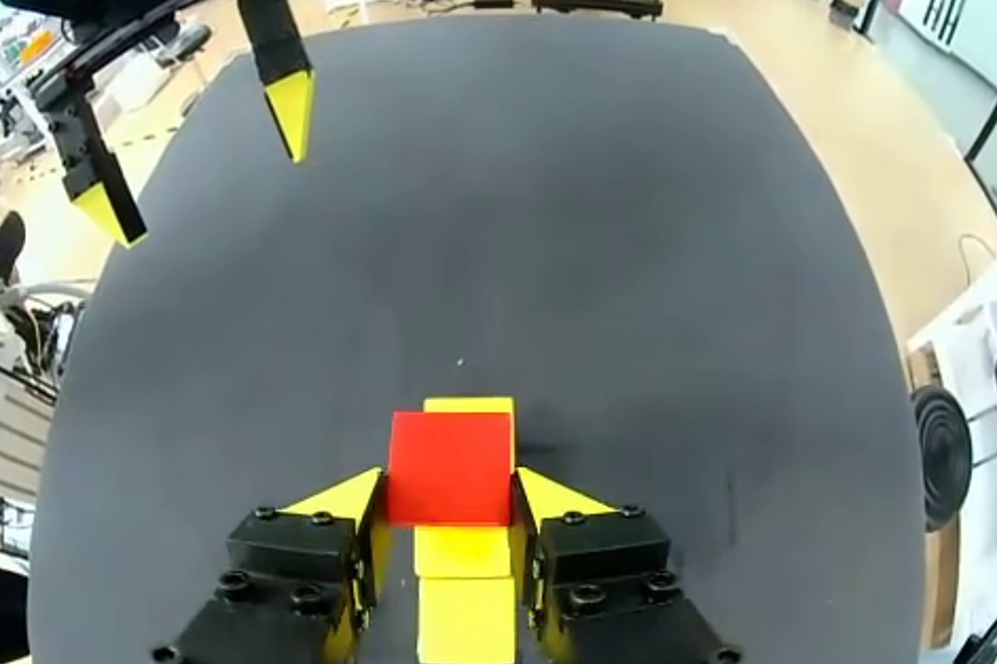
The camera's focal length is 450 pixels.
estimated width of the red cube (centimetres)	3
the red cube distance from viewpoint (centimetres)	11
